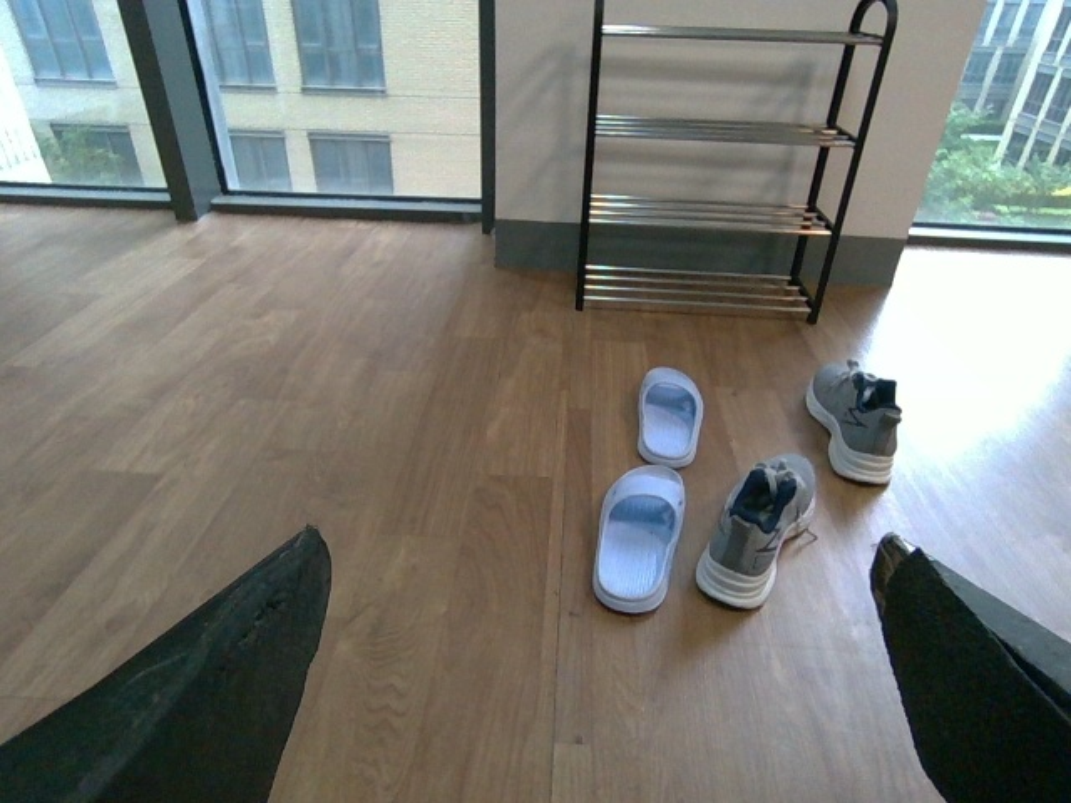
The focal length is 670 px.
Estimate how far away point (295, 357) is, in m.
1.225
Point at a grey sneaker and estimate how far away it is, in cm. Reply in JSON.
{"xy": [767, 511], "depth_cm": 74.9}
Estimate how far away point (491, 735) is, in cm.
62.1
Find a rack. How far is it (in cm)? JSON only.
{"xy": [604, 285], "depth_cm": 151.7}
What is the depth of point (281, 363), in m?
1.206
